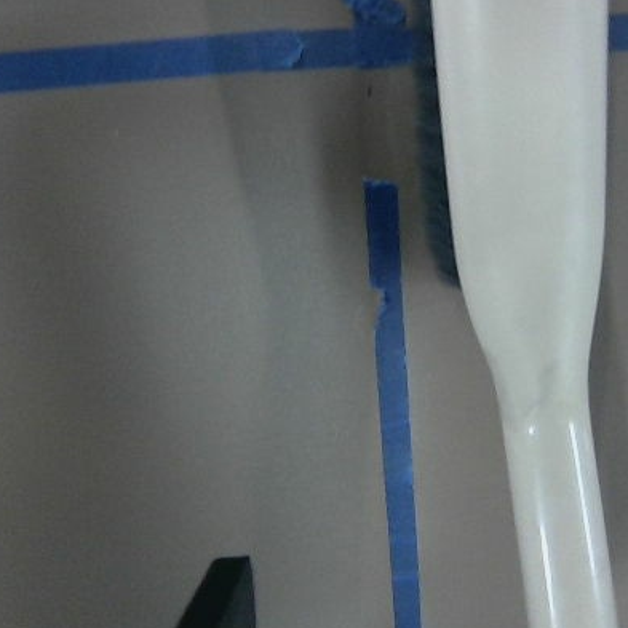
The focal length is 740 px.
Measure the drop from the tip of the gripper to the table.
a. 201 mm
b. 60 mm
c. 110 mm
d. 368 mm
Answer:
c
